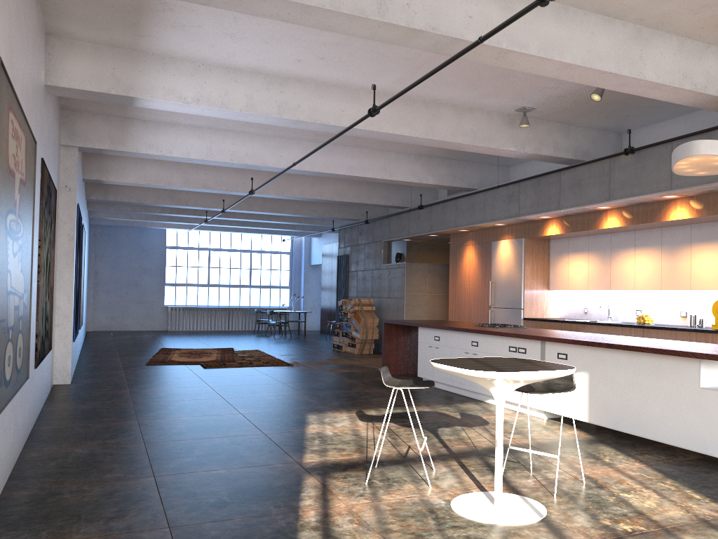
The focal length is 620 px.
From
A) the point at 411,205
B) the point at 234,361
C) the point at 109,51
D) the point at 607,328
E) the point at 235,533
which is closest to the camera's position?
the point at 235,533

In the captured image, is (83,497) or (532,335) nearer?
(83,497)

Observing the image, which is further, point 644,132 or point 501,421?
point 644,132

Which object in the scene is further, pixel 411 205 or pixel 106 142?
pixel 411 205

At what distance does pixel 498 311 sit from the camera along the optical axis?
11.4 metres

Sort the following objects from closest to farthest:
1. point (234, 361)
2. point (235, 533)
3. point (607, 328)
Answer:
point (235, 533) → point (607, 328) → point (234, 361)

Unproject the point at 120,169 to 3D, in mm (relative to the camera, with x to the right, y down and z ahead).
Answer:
(-5095, -2186, 11957)

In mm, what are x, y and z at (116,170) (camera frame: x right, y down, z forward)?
(-5173, -2165, 11919)

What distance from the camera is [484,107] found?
27.7 feet

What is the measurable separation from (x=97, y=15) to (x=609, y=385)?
6094 millimetres

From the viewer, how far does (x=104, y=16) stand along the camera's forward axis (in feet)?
19.3

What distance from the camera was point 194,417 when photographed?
681cm

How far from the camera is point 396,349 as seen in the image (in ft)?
35.8

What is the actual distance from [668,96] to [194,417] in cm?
603

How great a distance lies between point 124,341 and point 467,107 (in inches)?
489

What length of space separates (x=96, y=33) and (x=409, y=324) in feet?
19.3

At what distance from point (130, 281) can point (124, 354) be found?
8.70m

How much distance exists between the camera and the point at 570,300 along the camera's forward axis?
430 inches

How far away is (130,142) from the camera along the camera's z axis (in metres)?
9.36

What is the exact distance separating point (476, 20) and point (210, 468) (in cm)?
418

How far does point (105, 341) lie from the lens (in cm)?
1675

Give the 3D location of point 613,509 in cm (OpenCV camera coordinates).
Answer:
(151, 149, 409)

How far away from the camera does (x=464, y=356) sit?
8637 millimetres
